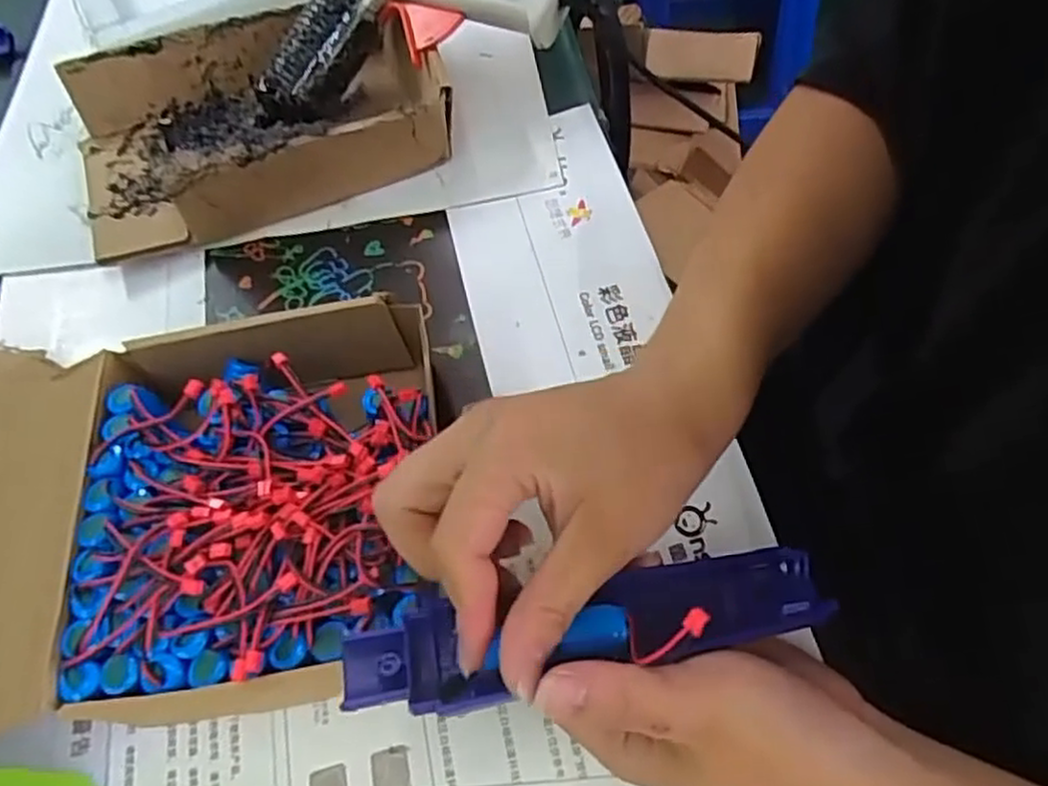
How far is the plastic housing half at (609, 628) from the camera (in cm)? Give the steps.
Endpoints: (342, 665), (833, 603)
Actual size ≈ 17.1 cm
Size in pixels = √((833 − 342)² + (665 − 603)²) = 495 px
Focal length ≈ 740 px
Depth = focal length × actual size ÷ size in pixels = 740 × 17.1 ÷ 495 = 25.6 cm
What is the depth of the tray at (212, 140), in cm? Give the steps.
Endpoints: (83, 163), (450, 89)
Actual size ≈ 23.6 cm
Size in pixels = √((450 − 83)² + (163 − 89)²) = 374 px
Depth = focal length × actual size ÷ size in pixels = 740 × 23.6 ÷ 374 = 46.7 cm
